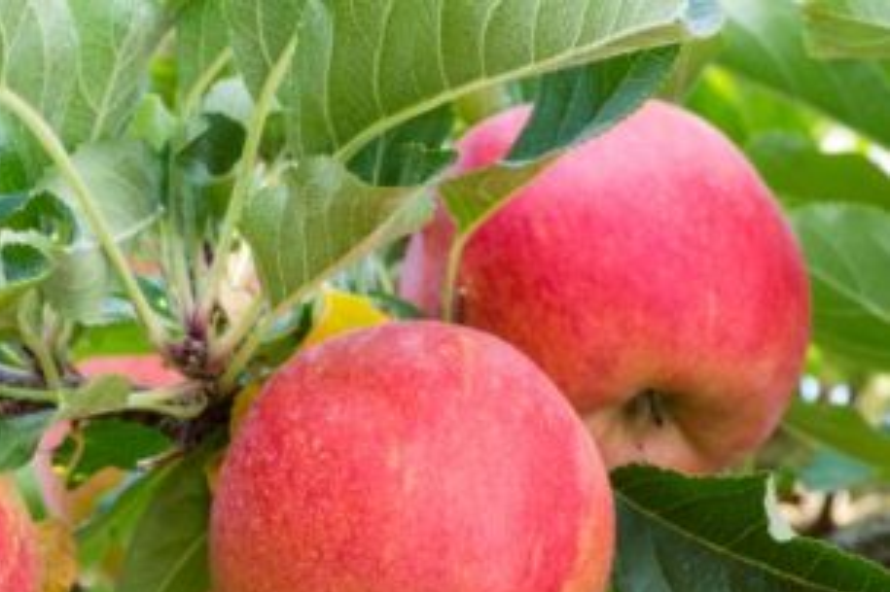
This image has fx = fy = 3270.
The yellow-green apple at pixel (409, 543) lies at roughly 57cm from the camera.
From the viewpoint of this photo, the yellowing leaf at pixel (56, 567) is 62cm away.
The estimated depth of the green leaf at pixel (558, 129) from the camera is 63cm.
